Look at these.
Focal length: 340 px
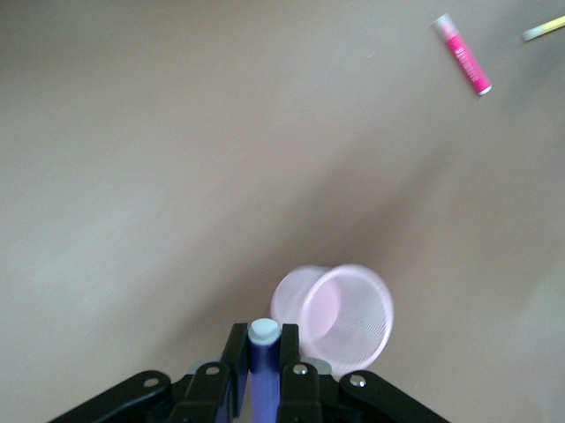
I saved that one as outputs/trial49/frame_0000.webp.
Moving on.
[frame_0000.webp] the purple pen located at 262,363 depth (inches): 5.7
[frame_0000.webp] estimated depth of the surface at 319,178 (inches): 16.2
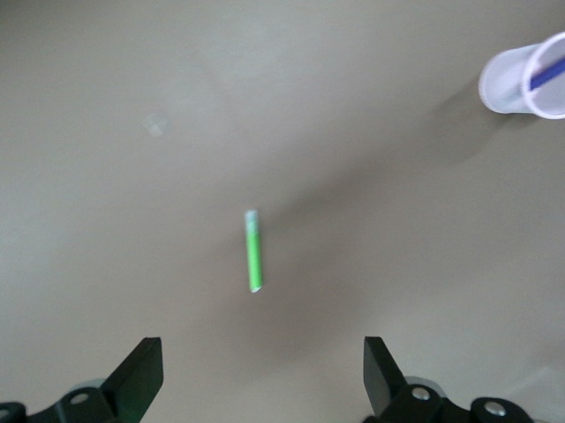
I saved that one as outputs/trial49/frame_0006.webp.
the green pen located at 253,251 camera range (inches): 20.6
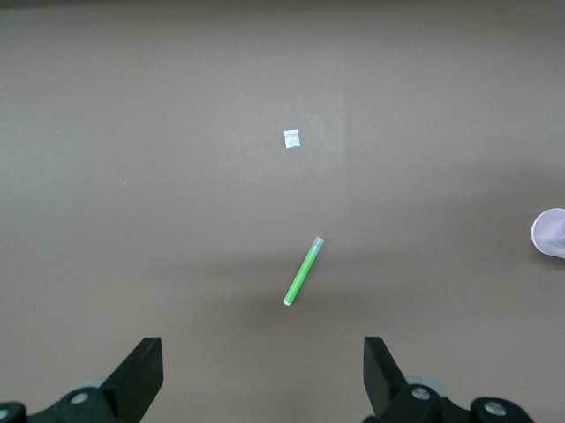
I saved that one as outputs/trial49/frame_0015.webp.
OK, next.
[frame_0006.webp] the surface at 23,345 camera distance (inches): 22.7
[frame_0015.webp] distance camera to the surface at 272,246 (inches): 23.6
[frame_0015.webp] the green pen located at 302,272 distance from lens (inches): 23.3
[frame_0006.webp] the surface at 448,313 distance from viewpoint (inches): 22.5
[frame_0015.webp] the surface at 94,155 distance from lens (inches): 23.5
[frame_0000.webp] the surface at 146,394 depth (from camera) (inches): 4.1
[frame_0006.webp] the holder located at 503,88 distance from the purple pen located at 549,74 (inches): 1.9
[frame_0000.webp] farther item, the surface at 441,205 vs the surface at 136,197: surface at 441,205
